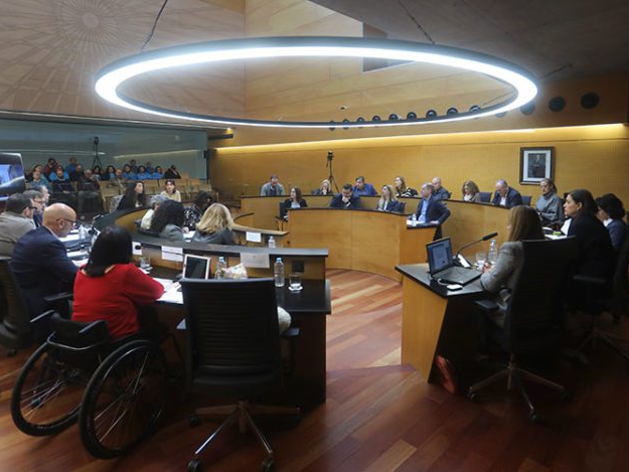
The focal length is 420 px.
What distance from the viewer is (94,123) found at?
41.3ft

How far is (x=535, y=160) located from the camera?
25.9 feet

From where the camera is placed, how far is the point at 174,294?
8.68 ft

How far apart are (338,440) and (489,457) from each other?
0.78m

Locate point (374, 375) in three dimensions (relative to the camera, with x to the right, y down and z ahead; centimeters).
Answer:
(43, 100, 298)

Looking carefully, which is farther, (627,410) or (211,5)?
(211,5)

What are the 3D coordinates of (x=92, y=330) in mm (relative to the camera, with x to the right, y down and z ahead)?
(-1125, 479, 2154)

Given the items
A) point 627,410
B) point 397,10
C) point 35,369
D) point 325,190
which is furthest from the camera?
point 325,190

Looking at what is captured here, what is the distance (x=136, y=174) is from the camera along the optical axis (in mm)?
12979

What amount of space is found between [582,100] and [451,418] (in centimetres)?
673

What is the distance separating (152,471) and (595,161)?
26.3ft

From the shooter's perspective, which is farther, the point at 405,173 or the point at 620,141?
the point at 405,173

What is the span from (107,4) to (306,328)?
1111 cm

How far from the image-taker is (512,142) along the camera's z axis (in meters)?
8.20

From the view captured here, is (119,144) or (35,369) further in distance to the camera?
(119,144)

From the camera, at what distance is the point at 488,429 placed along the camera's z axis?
2.34 metres

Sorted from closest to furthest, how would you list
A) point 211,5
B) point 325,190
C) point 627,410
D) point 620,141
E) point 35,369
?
point 627,410, point 35,369, point 620,141, point 325,190, point 211,5

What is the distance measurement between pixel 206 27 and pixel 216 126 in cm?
280

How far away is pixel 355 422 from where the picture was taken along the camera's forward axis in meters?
2.44

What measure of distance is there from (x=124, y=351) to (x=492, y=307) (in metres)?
2.06

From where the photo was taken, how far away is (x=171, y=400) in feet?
8.72

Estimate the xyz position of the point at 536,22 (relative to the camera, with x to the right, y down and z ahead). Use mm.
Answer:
(2349, -2252, 4358)

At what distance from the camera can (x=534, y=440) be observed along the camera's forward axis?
7.36ft
